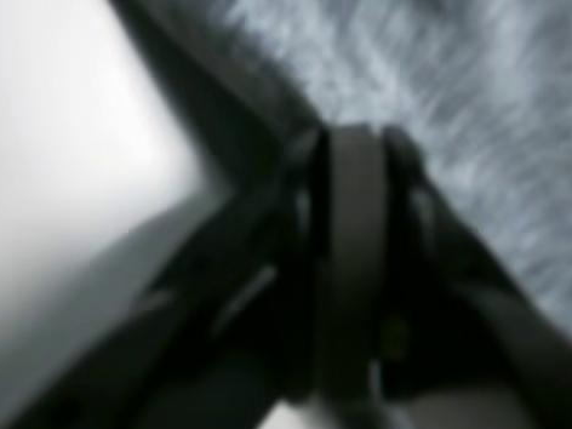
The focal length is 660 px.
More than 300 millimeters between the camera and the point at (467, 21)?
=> nope
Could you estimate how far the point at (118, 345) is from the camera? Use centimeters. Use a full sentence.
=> From where the picture was taken, the point at (118, 345) is about 7.4 centimeters away.
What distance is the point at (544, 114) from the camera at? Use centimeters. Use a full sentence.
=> The depth of the point at (544, 114) is 16.4 centimeters.
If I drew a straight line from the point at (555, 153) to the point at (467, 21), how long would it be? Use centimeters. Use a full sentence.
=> The direct distance between the point at (555, 153) and the point at (467, 21) works out to 4.1 centimeters.
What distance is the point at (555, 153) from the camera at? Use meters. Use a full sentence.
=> The distance between the lens and the point at (555, 153) is 0.165 meters.
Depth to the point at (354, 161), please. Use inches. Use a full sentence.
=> The point at (354, 161) appears at a camera distance of 4.1 inches.
